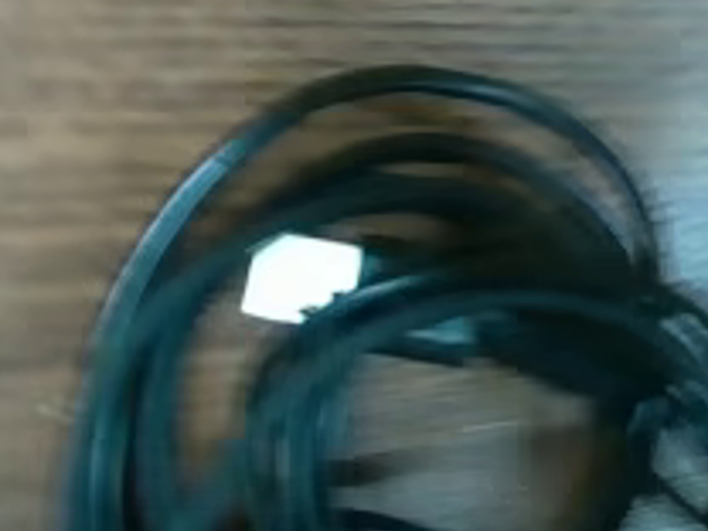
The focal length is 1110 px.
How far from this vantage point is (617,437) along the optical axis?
0.577 ft

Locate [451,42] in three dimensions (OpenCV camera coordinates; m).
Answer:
(0.014, -0.032, 0.161)

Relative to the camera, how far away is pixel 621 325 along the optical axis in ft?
0.552

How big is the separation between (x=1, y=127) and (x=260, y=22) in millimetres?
36

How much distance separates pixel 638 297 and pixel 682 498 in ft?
0.123

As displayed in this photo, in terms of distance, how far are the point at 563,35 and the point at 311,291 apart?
55mm

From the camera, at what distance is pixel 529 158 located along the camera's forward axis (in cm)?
16.7

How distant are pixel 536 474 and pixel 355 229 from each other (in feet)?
0.161

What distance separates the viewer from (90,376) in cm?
14.7

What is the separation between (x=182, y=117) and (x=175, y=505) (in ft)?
0.169

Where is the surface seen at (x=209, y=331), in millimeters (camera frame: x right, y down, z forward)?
(-19, 9, 152)

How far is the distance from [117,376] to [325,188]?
0.124 feet

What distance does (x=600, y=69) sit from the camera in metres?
0.170

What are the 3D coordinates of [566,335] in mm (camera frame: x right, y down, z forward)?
(33, 11, 167)

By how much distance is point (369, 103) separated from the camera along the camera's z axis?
15.8 cm

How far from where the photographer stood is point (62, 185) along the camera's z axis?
144mm

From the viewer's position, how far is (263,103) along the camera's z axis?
152mm

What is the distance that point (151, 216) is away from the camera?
0.486 ft
